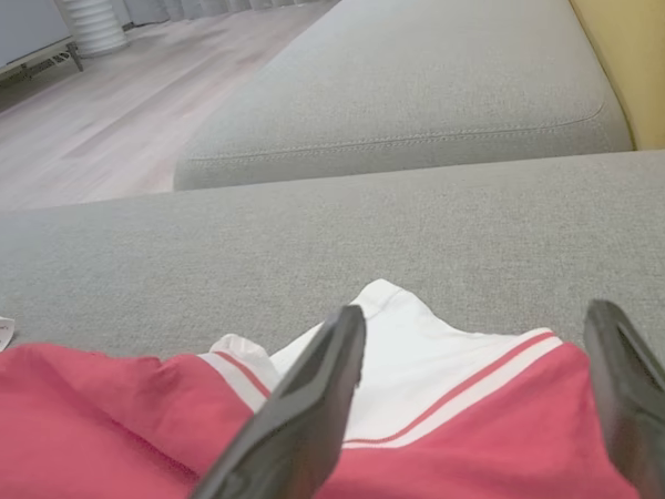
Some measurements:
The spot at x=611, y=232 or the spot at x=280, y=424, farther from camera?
Depth comparison of the spot at x=611, y=232 and the spot at x=280, y=424: the farther is the spot at x=611, y=232.
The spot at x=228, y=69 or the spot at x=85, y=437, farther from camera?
Depth comparison of the spot at x=228, y=69 and the spot at x=85, y=437: the farther is the spot at x=228, y=69.
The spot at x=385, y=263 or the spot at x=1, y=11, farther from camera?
Depth comparison of the spot at x=385, y=263 and the spot at x=1, y=11: the farther is the spot at x=1, y=11.
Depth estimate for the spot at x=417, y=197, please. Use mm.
The distance from the camera to the spot at x=417, y=197 is 399 millimeters.
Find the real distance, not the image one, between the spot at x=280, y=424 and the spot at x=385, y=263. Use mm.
The direct distance between the spot at x=280, y=424 and the spot at x=385, y=263 works out to 249 millimeters.
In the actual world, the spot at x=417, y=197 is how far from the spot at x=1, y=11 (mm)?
The straight-line distance between the spot at x=417, y=197 and the spot at x=1, y=11 is 3023 millimeters.
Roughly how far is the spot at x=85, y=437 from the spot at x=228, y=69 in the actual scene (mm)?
The estimated distance from the spot at x=228, y=69 to the spot at x=85, y=437 is 2561 millimeters.
